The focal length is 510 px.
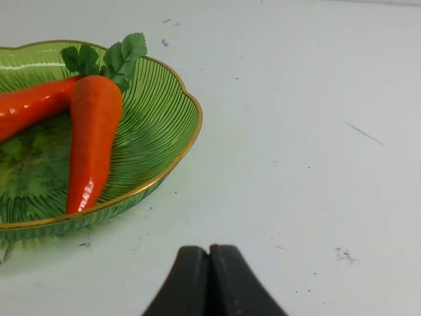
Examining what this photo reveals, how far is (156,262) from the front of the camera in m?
0.31

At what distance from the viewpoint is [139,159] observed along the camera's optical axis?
1.256 ft

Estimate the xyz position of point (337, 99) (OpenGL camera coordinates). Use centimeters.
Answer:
(12.1, 5.6, -49.2)

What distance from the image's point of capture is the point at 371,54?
0.59m

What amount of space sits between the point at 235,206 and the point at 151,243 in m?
0.07

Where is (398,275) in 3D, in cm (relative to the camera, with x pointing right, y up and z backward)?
(11.3, -7.1, -31.4)

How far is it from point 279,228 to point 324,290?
54mm

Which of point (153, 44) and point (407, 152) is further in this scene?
point (153, 44)

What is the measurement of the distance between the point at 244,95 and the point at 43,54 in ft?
0.62

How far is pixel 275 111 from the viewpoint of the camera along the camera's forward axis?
0.47 metres

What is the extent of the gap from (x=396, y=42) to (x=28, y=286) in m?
0.51

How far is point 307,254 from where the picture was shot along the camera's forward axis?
12.71 inches

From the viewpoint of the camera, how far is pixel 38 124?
0.42 m

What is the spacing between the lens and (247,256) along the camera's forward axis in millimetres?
317

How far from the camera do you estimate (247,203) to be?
14.12 inches

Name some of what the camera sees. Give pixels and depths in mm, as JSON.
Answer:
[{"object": "green plate", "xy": [158, 109], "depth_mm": 419}]

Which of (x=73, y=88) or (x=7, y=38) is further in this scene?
(x=7, y=38)

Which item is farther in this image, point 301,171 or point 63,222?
point 301,171
